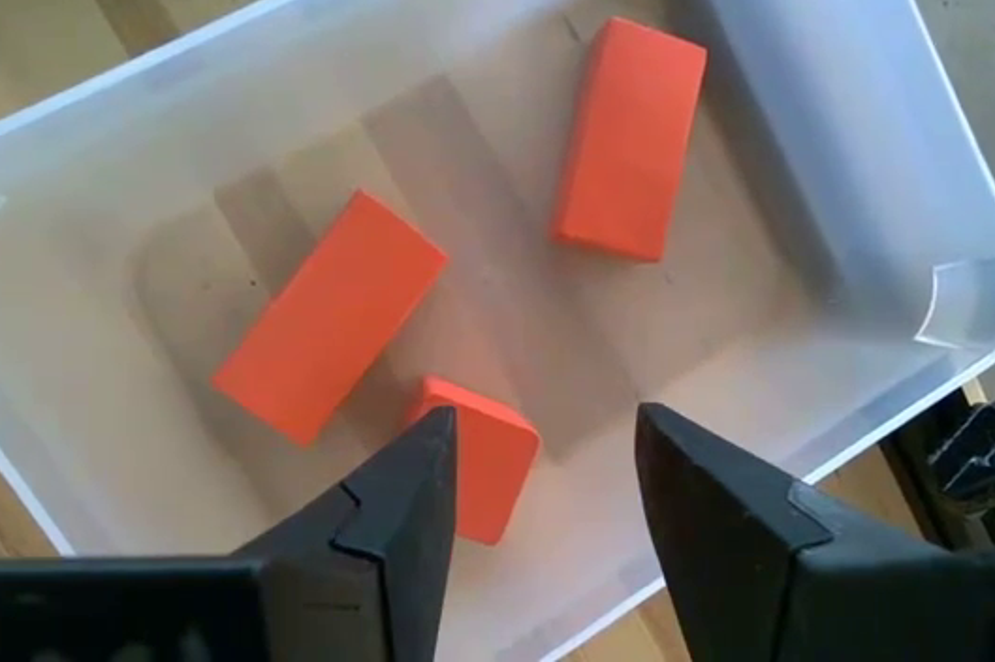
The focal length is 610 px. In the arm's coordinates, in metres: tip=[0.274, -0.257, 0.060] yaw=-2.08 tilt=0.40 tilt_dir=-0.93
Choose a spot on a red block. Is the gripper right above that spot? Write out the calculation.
Red block: at (497, 437)
Going straight down, the gripper lands at: (490, 389)
Gap right in the image ≈ -0.001 m
Gap up in the image ≈ -0.010 m
Image right, in the arm's axes = (cos(yaw), sin(yaw)) = (cos(-2.08), sin(-2.08)) = (-0.487, -0.873)
Image up, in the arm's axes = (-sin(yaw), cos(yaw)) = (0.873, -0.487)
Move = gap right * image right + gap up * image up = -0.001 * (-0.487, -0.873) + (-0.010) * (0.873, -0.487) = (-0.008, 0.006) m
Target = tip + move = (0.274, -0.257) + (-0.008, 0.006) = (0.266, -0.251) m
Length of the move = sqrt((-0.008)^2 + 0.006^2) = 0.010 m
Lined up (within 0.02 m)? 0.010 < 0.02, so yes
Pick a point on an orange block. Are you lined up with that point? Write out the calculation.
Orange block: at (326, 326)
Going straight down, the gripper lands at: (490, 389)
Gap right in the image ≈ -0.045 m
Gap up in the image ≈ 0.019 m
Image right, in the arm's axes = (cos(yaw), sin(yaw)) = (cos(-2.08), sin(-2.08)) = (-0.487, -0.873)
Image up, in the arm's axes = (-sin(yaw), cos(yaw)) = (0.873, -0.487)
Move = gap right * image right + gap up * image up = -0.045 * (-0.487, -0.873) + 0.019 * (0.873, -0.487) = (0.039, 0.030) m
Target = tip + move = (0.274, -0.257) + (0.039, 0.030) = (0.313, -0.227) m
Length of the move = sqrt(0.039^2 + 0.030^2) = 0.049 m
Lined up (within 0.02 m)? 0.049 >= 0.02, so no
